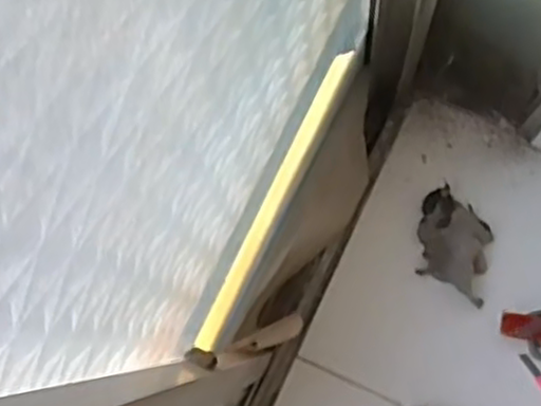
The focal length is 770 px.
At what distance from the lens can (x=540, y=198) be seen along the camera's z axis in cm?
130.7

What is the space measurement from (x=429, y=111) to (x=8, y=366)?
110.1cm

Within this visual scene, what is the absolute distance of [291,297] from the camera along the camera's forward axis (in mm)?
1290

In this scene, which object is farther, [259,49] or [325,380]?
[325,380]

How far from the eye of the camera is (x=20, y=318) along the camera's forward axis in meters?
0.338

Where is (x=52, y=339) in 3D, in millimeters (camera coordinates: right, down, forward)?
(-109, 68, 389)

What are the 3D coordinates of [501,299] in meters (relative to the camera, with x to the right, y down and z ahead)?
(0.389, 0.163, 1.276)

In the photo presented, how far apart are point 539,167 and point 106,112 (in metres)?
1.117

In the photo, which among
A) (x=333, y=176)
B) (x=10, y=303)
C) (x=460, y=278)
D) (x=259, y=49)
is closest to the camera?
(x=10, y=303)

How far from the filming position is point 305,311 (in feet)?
4.248

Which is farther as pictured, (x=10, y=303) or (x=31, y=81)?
(x=10, y=303)

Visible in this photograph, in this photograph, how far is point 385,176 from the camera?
4.364ft

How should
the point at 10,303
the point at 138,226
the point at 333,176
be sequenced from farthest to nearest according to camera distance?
the point at 333,176 → the point at 138,226 → the point at 10,303

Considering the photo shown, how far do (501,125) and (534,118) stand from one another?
11.3 centimetres

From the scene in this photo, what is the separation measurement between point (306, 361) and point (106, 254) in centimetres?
93.2

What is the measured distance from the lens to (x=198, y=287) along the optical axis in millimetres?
676

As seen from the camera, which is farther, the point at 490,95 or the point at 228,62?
the point at 490,95

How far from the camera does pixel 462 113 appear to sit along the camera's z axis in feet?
4.420

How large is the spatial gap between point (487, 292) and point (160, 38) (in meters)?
1.038

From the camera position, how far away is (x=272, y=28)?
0.526 m

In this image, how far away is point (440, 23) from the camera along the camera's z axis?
1.161 m

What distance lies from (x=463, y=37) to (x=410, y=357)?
1.768ft

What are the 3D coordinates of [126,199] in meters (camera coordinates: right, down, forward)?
(-0.075, -0.002, 0.401)
